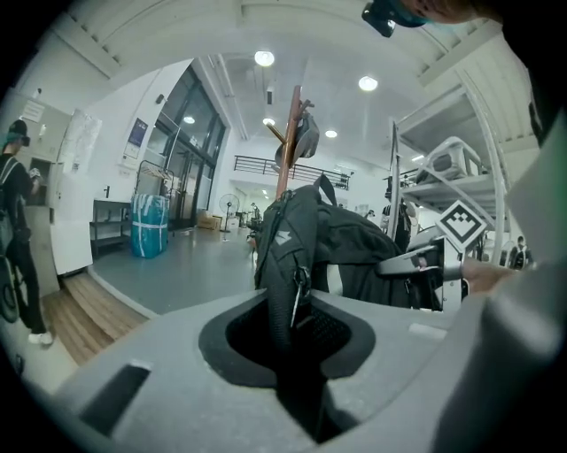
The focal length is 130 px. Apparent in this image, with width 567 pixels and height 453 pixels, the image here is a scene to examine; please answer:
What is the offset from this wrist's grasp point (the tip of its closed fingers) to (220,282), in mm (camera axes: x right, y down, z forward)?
(-775, 666, 1354)

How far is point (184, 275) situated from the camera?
138.0 cm

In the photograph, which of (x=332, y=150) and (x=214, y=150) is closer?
(x=214, y=150)

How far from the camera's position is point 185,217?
3.757 m

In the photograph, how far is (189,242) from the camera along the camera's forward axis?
2.580 m

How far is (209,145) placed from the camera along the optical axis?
4175 mm

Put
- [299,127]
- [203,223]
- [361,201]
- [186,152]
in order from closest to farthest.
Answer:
[299,127]
[186,152]
[203,223]
[361,201]

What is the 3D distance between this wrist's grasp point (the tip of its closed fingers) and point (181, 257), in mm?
2399

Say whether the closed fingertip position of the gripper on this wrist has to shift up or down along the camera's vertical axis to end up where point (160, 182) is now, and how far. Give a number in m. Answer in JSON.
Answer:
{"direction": "up", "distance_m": 1.027}

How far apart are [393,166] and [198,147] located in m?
4.746

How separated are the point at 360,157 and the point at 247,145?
562.0cm

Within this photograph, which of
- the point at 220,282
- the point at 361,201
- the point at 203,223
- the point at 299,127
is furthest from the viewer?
the point at 361,201

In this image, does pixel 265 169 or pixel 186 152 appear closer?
pixel 186 152

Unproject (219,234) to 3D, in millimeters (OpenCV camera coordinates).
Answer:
(-2046, 328, 4037)

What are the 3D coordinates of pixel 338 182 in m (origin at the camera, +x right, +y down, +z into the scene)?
(2.597, -1.927, 5.845)

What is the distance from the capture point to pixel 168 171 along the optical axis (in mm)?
2519

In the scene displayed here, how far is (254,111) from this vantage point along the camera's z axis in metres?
4.233

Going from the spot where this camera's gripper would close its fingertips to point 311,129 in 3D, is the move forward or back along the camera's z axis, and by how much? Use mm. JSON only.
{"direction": "forward", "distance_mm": 294}

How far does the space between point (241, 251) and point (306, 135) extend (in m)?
2.749

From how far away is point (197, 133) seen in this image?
329.8 cm

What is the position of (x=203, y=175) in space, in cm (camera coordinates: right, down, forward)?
(-288.9, -174.9, 427.6)

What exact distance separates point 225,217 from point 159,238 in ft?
10.750

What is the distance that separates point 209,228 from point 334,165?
5.970 metres

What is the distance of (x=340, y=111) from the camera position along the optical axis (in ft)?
12.068

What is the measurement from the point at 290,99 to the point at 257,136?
2.699 metres

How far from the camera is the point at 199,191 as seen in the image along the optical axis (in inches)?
167.33

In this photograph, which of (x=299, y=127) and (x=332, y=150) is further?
(x=332, y=150)
